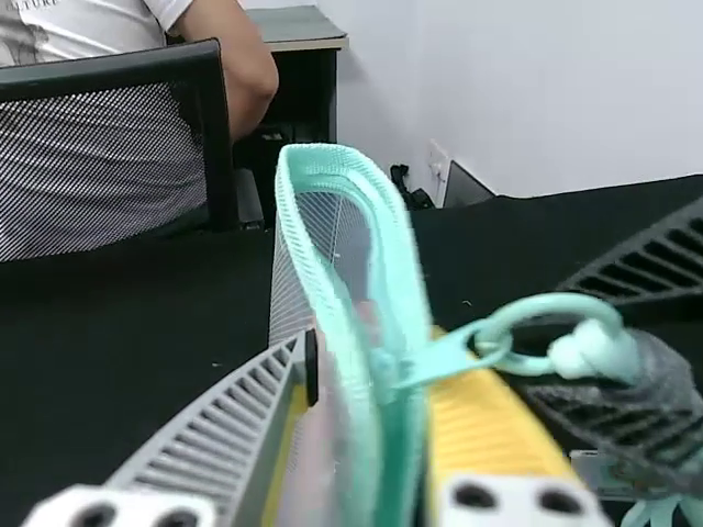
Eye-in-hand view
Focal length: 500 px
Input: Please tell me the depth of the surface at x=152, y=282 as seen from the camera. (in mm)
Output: About 445 mm from the camera.
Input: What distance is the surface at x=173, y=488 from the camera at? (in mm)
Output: Maybe 79 mm.
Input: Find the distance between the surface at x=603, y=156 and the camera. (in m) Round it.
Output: Maybe 1.14 m.
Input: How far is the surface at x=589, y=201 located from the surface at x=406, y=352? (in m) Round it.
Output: 0.54 m
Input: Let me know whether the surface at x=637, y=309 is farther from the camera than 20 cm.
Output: No
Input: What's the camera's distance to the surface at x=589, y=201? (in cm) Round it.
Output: Close to 57 cm.
